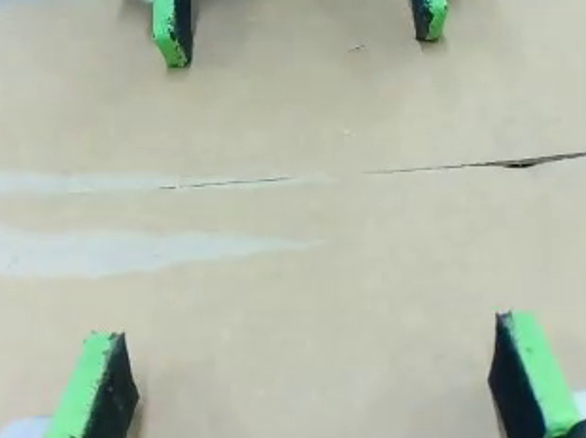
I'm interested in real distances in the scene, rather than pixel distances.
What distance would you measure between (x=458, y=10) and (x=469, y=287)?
0.126m

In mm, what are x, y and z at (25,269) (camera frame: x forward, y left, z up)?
(195, 80, -16)

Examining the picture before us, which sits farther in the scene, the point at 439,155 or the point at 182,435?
the point at 439,155

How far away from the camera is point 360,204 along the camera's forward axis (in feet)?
0.656

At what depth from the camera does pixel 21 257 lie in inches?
7.78

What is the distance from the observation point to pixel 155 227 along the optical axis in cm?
20.2

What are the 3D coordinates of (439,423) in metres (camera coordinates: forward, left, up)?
(0.156, -0.034, -0.049)

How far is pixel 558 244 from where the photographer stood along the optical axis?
0.183m

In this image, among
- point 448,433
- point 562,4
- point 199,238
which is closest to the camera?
point 448,433

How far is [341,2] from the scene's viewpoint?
0.863 ft

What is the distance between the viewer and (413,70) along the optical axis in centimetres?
23.4

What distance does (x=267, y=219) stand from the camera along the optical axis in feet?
0.655

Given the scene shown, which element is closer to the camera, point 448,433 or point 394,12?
point 448,433

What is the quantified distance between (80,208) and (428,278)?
0.108 metres

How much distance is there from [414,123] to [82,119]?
0.116 m

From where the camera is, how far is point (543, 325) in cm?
16.8

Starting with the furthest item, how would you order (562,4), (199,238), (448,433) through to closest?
1. (562,4)
2. (199,238)
3. (448,433)

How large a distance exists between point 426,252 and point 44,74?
16.5 cm

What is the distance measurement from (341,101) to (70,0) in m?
0.143

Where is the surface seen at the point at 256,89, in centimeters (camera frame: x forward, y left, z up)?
(23.5, 1.3, 4.5)

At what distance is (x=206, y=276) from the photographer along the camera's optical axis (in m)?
0.189

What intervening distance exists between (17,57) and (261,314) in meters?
0.163

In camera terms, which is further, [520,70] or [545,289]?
[520,70]
